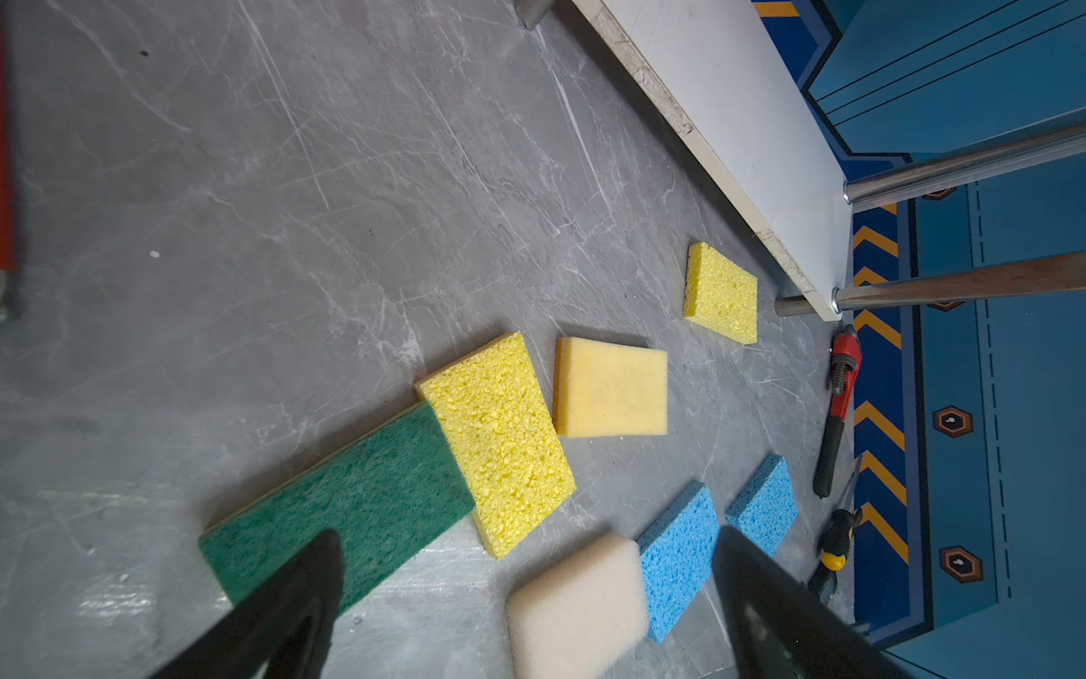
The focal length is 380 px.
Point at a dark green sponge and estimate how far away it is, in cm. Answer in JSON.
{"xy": [386, 491], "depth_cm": 20.4}
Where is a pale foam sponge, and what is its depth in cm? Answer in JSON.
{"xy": [578, 614], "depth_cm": 26.4}
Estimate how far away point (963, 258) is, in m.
0.63
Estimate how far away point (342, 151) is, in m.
0.22
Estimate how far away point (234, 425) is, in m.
0.19
